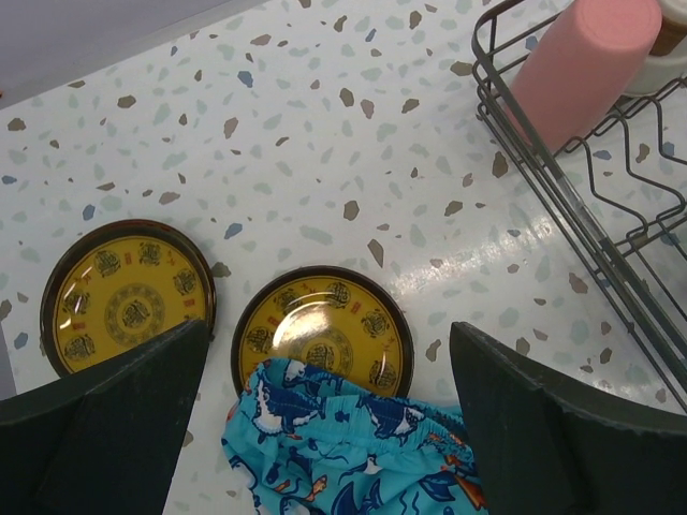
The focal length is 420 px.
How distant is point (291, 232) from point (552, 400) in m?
0.32

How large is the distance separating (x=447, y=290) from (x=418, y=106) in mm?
175

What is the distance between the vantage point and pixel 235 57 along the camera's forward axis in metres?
0.42

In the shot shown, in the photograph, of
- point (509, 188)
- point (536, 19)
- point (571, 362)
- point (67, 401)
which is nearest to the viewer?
point (67, 401)

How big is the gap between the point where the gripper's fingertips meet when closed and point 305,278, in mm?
215

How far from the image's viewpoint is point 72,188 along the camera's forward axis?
1.329 feet

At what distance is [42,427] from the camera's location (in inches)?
2.66

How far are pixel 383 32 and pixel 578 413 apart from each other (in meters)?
0.42

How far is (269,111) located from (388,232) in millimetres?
166

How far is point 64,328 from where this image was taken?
0.36m

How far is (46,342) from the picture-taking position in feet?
1.17

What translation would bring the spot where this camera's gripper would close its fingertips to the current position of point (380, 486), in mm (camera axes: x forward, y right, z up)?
(166, 31, -147)

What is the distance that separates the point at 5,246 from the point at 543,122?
1.622 feet

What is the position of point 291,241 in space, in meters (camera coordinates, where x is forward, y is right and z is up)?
(0.380, -0.053, 0.017)

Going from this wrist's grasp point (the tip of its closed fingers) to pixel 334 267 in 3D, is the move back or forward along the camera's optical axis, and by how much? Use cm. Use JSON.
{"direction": "forward", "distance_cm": 20.5}

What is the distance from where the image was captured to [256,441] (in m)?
0.30

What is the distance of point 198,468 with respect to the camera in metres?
0.35

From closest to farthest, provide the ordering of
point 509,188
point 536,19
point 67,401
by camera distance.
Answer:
point 67,401, point 509,188, point 536,19

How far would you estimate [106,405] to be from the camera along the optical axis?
0.09 m

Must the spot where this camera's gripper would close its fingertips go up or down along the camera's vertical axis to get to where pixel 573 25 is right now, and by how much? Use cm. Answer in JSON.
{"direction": "up", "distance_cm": 17.0}

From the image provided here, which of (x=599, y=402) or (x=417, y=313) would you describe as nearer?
(x=599, y=402)

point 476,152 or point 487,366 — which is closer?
point 487,366

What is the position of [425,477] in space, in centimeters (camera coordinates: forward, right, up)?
(32.1, 5.8, -16.8)

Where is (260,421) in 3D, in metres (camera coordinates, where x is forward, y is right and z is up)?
(0.296, -0.064, -0.114)

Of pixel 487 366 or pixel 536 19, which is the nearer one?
pixel 487 366

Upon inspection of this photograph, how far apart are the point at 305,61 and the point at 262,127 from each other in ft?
0.26

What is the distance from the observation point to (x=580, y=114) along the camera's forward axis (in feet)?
0.98
